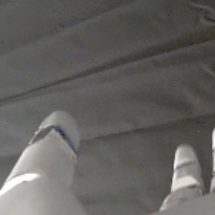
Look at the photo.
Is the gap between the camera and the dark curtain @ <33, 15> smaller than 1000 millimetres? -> yes
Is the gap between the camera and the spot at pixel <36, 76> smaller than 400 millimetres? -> no
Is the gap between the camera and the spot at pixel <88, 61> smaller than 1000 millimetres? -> yes
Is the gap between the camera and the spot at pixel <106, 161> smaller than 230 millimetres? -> no
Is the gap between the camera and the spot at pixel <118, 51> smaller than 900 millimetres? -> yes
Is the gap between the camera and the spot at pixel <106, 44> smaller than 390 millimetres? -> no
